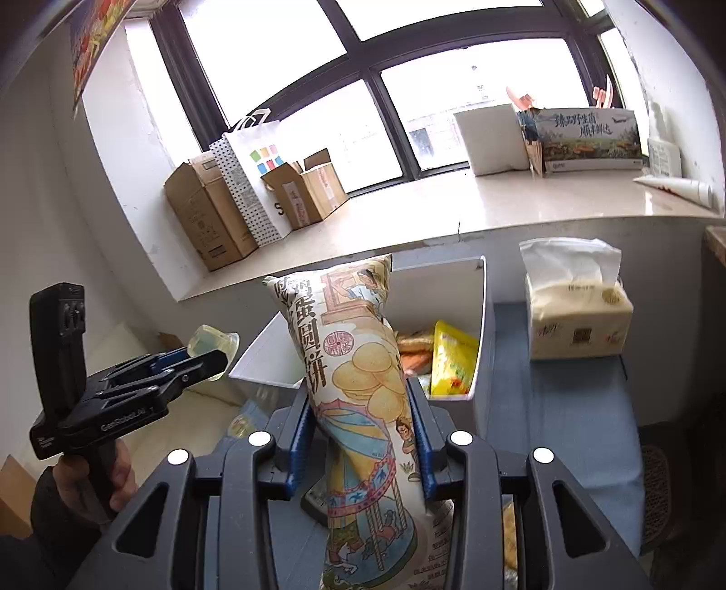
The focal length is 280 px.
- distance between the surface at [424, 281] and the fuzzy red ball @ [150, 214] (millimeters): Not visible
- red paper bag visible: False
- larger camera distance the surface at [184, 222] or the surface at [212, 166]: surface at [184, 222]
